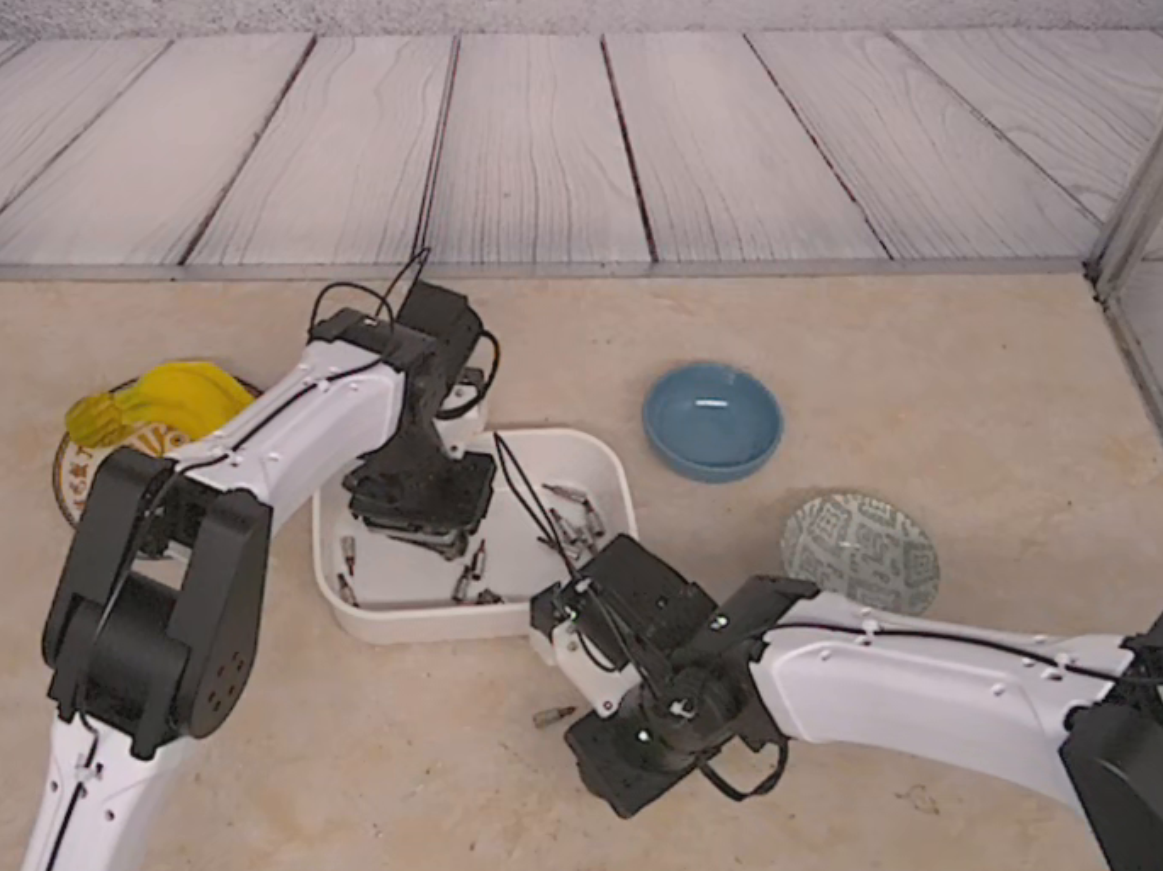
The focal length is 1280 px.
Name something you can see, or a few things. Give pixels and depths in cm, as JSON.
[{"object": "blue bowl", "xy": [717, 425], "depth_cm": 109.2}]
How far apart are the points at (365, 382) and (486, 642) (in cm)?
30.7
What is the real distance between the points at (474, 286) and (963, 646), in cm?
75.2
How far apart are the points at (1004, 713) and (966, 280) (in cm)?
79.7
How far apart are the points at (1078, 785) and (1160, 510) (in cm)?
68.9
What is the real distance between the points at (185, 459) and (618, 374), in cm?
57.9
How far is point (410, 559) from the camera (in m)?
1.021
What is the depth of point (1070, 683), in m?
0.519
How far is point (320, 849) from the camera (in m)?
0.882
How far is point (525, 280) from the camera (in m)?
1.244
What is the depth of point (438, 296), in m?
0.902
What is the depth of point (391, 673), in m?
0.963
